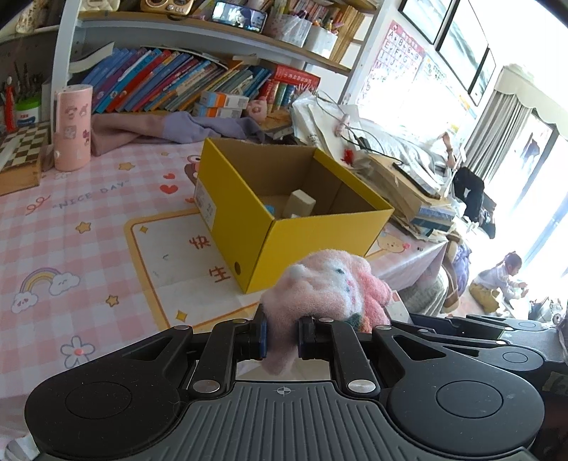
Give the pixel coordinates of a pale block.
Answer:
(299, 203)

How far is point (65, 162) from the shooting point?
1.165 feet

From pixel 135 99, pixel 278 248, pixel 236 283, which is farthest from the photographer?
pixel 135 99

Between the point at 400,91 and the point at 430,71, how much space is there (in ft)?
1.25

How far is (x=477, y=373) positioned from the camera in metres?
0.05

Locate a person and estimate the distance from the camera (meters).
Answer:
(501, 279), 1.770 meters

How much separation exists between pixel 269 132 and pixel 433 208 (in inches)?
20.20

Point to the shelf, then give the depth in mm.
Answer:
[213,24], 481 mm

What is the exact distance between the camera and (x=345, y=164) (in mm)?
685

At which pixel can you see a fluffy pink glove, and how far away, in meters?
(322,287), 0.129 meters

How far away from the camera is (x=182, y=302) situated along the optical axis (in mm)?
279

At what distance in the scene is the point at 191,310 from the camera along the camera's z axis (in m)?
0.28

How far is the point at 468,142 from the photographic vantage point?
106.85 inches

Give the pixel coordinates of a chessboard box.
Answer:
[21, 155]

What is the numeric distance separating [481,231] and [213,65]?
286.7 cm

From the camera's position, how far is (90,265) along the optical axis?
10.29 inches

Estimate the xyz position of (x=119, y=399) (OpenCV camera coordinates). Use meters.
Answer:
(-0.041, 0.038, 0.048)

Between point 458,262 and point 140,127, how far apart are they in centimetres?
157.7

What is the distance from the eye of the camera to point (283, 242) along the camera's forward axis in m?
0.28

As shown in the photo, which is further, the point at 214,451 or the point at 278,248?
the point at 278,248

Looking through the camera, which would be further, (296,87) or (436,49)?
(436,49)

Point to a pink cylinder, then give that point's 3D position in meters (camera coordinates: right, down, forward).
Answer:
[72,127], at (-0.381, -0.209, 0.325)

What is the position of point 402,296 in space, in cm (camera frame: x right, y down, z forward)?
(41.9, 18.8, 87.4)
